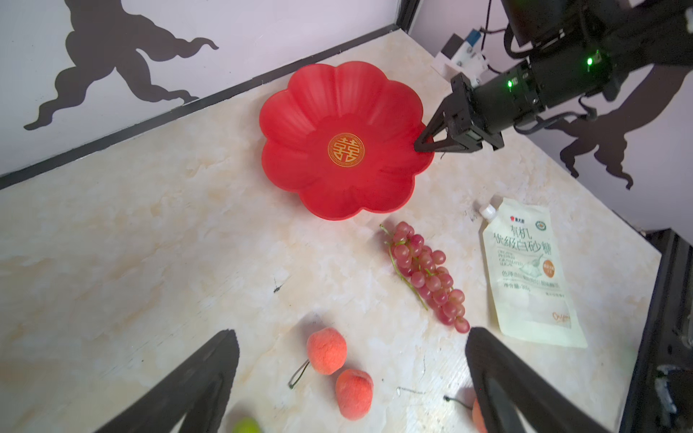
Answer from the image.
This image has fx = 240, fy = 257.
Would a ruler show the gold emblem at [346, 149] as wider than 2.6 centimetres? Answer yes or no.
Yes
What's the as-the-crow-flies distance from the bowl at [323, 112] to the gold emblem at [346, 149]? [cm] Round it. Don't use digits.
Seven centimetres
